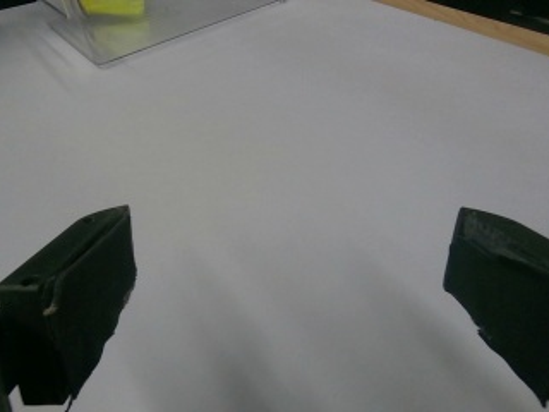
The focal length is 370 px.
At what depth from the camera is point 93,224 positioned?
8.0 centimetres

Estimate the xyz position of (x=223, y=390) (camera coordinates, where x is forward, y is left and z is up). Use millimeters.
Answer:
(154, 21, -77)

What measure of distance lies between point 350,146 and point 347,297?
0.388 feet

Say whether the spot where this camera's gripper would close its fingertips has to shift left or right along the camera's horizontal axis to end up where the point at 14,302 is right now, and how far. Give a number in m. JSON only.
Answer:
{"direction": "left", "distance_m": 0.045}

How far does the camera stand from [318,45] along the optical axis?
0.367 meters

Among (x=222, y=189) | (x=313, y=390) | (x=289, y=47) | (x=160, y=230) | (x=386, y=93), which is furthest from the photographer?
(x=289, y=47)

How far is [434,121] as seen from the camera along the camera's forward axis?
0.280 meters

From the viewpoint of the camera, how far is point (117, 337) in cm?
16.9

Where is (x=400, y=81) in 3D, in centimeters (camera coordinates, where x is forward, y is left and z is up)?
(31.9, -10.5, 10.4)

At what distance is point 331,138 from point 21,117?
0.832 feet

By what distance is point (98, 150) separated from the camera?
26.4cm

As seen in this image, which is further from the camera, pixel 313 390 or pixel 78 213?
pixel 78 213

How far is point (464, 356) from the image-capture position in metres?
0.165

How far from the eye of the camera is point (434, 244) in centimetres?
20.6

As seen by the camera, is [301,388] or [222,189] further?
[222,189]

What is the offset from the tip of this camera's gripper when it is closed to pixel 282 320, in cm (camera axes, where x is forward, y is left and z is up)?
(6.3, -0.2, -4.5)

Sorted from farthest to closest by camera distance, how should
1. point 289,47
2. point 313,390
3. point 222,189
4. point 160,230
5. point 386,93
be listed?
1. point 289,47
2. point 386,93
3. point 222,189
4. point 160,230
5. point 313,390

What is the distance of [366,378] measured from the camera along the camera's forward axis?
15.8 cm

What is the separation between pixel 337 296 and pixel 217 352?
6.3 centimetres

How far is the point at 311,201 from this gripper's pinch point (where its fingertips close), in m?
0.118

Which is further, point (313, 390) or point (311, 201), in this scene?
point (311, 201)

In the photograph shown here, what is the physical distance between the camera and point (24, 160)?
257 millimetres

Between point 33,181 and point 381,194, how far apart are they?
230 mm

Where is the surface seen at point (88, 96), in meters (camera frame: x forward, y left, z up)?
(0.314, 0.163, 0.095)

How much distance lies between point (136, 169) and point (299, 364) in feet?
0.545

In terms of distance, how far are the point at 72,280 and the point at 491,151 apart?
10.54 inches

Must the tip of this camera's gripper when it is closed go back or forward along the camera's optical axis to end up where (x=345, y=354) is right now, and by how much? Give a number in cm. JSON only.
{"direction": "forward", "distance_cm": 5.2}
